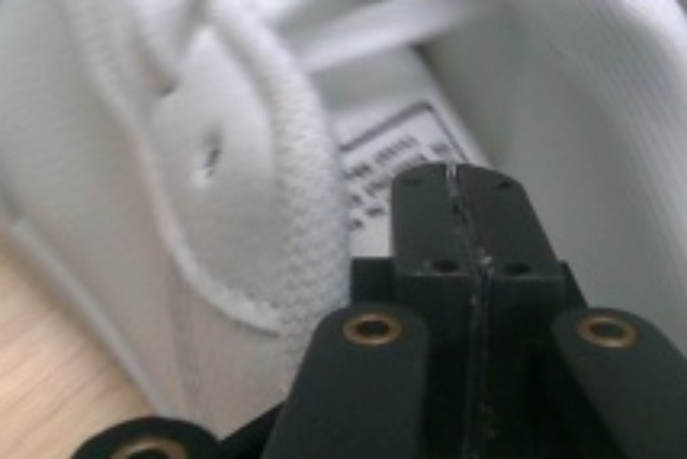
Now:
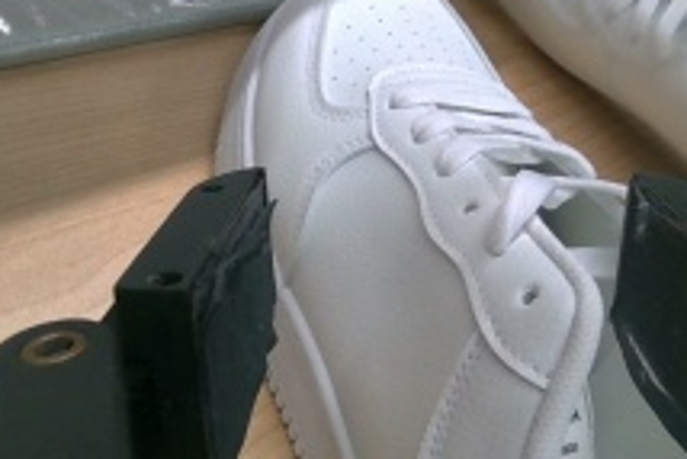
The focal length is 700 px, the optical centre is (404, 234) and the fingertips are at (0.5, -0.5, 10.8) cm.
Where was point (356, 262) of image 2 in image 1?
[54, 154]
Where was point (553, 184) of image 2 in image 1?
out of view
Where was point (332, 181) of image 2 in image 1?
out of view
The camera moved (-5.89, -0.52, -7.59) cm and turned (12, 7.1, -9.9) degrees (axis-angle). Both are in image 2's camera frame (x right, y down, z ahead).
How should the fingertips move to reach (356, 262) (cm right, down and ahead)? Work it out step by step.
In image 1: (54, 154)
Lens distortion: small
With the camera's turn undone = (54, 154) rotated by (-12, -7.1, 9.9) degrees = (-49, 230)
Shift in x = -49 - 356 = -405 px
Pixels from centre = -49 - 404 = -453 px
Depth = (focal length * move right - pixels from centre * move ahead) / shift = (700 * (-5.89) - (-453) * (-7.59)) / (-405) = (-4123 - 3438.27) / (-405) = -7561.27 / (-405) = 18.7 cm
Right of the camera = (x - centre x) * depth / focal length = (356 - 404) * 18.7 / 700 = -1.3 cm
Down from the camera = (y - centre y) * depth / focal length = (262 - 234) * 18.7 / 700 = 0.7 cm
Offset = (right, down, depth) - fingertips = (-1.3, 0.7, 18.7) - (0.5, -0.5, 10.8) = (-1.8, 1.2, 7.9) cm
Between the fingers? no
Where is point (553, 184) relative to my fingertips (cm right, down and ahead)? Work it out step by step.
In image 1: out of view, so can't triangulate
Depth ~ 17.2 cm
Right of the camera = (x - centre x) * depth / focal length = (553 - 404) * 17.2 / 700 = 3.7 cm
Down from the camera = (y - centre y) * depth / focal length = (184 - 234) * 17.2 / 700 = -1.2 cm
Offset = (right, down, depth) - fingertips = (3.7, -1.2, 17.2) - (0.5, -0.5, 10.8) = (3.2, -0.7, 6.4) cm
Between the fingers? no
